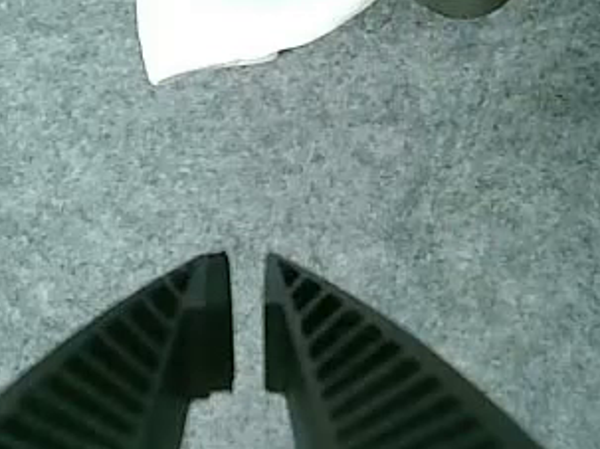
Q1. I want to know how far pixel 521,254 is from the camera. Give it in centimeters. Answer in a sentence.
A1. Measured from the camera, pixel 521,254 is 23.9 cm away.

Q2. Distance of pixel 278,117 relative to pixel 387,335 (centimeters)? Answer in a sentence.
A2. The real-world distance between pixel 387,335 and pixel 278,117 is approximately 14.6 cm.

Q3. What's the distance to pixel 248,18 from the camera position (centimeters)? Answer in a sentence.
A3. Pixel 248,18 appears at a camera distance of 19.6 cm.

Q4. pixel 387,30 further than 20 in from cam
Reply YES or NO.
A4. NO

